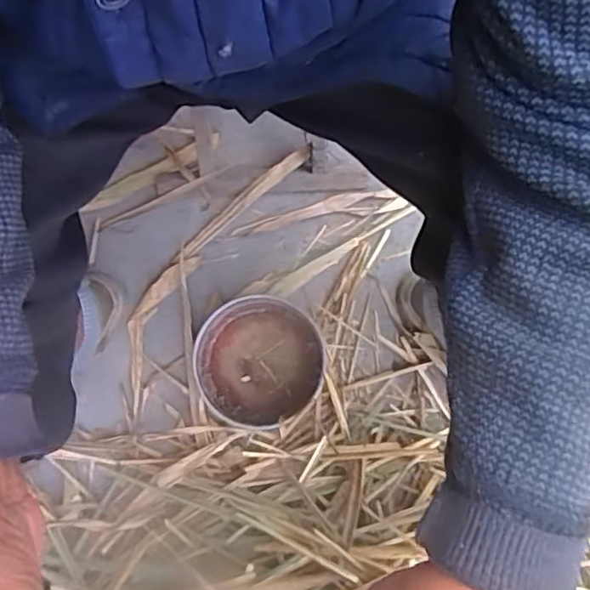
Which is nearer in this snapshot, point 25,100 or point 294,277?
point 25,100

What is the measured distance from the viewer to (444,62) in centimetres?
39.1

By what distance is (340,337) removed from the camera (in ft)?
2.72

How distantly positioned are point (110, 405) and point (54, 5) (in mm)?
613

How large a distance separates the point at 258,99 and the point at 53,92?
0.14 m

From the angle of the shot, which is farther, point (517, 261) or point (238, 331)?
point (238, 331)

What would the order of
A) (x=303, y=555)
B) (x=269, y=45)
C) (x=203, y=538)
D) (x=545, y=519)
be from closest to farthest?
(x=545, y=519)
(x=269, y=45)
(x=303, y=555)
(x=203, y=538)

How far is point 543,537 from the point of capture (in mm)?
263

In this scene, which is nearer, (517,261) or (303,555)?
(517,261)

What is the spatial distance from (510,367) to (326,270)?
0.58 metres

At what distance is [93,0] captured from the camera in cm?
26.7

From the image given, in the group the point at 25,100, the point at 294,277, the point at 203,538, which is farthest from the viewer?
the point at 294,277

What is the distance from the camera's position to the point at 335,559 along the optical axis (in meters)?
0.66

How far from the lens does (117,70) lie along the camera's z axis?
30.8 centimetres

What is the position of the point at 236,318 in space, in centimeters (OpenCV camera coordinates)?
(-7.8, 3.1, 82.7)

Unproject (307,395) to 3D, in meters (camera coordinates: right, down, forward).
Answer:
(0.016, 0.127, 0.781)

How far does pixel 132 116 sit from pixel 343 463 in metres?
0.47

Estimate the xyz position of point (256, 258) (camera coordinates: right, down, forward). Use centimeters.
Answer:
(-5.4, -5.2, 86.3)

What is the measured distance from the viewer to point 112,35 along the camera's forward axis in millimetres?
287

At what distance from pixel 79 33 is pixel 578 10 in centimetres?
22.2

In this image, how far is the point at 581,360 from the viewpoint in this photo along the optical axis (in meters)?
0.27

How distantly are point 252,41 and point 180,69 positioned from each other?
1.61 inches

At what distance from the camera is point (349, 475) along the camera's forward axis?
0.74 meters
